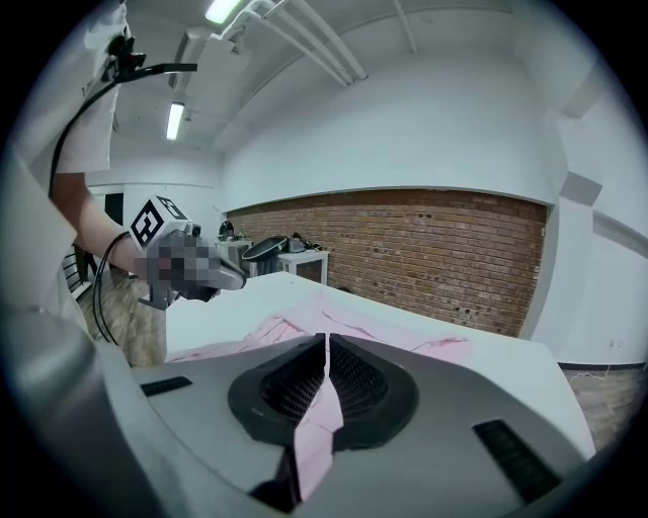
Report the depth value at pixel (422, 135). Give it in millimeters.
928 millimeters.
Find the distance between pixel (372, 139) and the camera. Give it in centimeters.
118.0 centimeters.
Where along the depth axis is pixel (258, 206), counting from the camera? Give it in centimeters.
259.0 centimeters.
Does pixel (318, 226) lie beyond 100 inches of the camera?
No.
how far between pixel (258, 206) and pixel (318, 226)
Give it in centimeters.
149.5 centimeters.
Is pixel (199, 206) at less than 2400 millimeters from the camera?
No.
